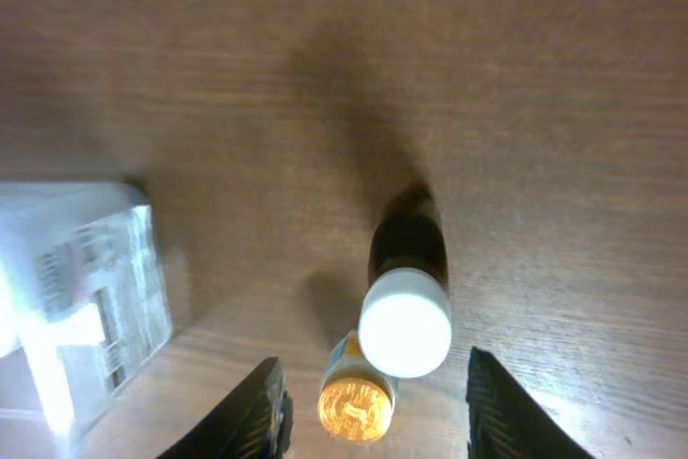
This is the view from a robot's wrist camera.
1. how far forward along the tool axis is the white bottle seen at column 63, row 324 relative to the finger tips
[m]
Approx. 0.073m.
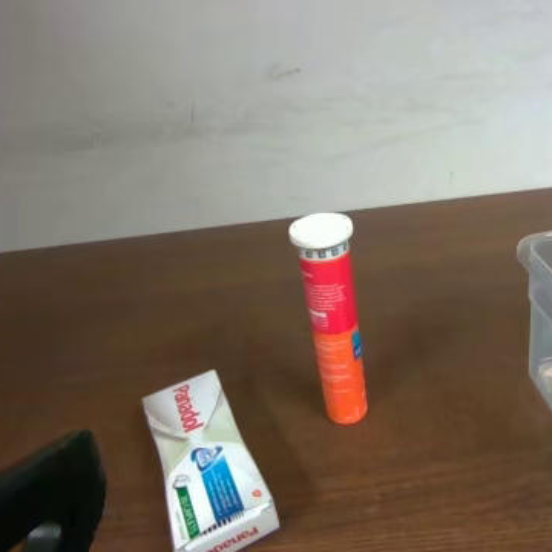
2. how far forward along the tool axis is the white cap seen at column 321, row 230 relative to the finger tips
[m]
Approx. 0.180m.
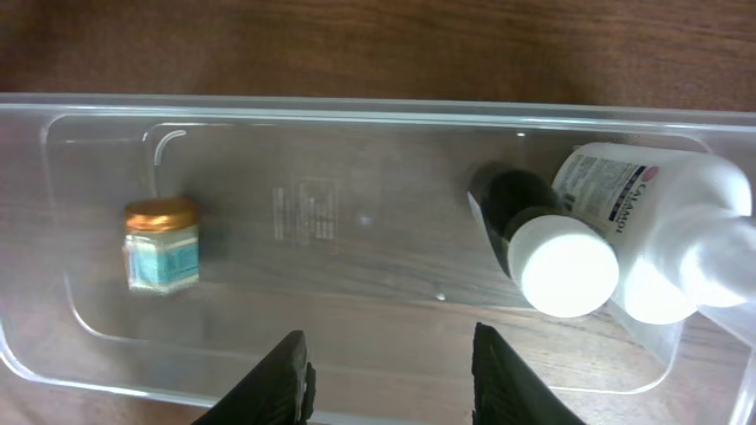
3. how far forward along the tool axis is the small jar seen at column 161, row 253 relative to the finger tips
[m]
Approx. 0.118m.
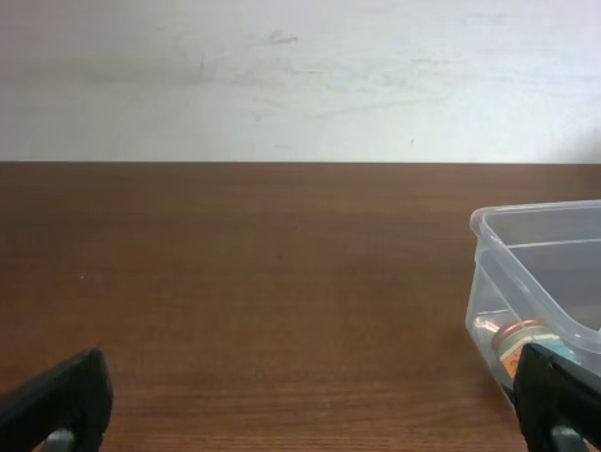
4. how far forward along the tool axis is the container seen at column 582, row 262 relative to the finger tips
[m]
Approx. 0.214m.
